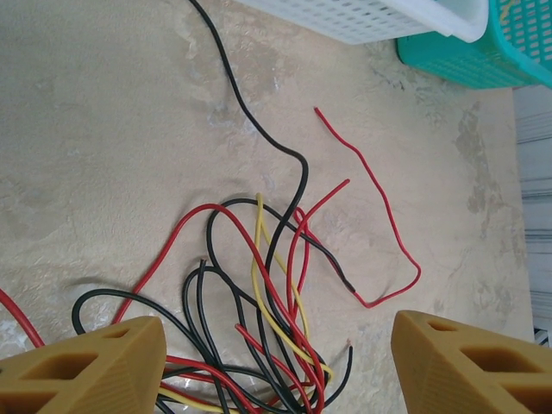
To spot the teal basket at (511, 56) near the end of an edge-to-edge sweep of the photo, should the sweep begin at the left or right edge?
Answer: Left
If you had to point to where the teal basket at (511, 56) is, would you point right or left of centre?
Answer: Right
